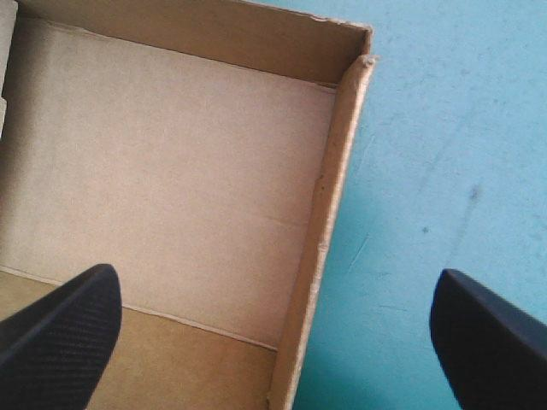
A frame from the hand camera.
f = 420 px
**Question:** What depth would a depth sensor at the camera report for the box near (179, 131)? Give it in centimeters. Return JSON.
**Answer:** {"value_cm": 28.6}

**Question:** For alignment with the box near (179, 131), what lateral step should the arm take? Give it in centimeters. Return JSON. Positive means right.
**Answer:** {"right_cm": -6.4}

